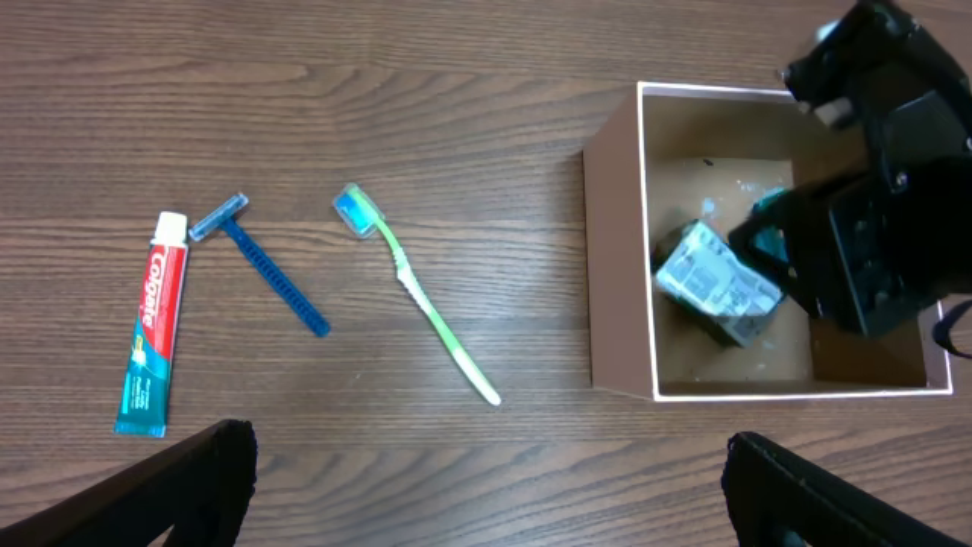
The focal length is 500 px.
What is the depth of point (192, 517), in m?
0.08
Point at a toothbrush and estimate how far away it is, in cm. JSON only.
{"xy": [359, 211], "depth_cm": 35.0}
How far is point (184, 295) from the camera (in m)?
0.34
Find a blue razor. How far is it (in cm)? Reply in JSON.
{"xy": [220, 218], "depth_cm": 33.3}
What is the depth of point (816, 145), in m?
0.38
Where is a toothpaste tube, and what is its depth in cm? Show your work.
Position in the image: (143, 407)
Edges: (138, 433), (181, 214)
Size in pixels = √((181 - 138)² + (433 - 214)²) = 223 px
Real size ≈ 14.4 cm
Distance from the camera = focal length × real size / size in pixels = 500 × 14.4 / 223 = 32.3 cm
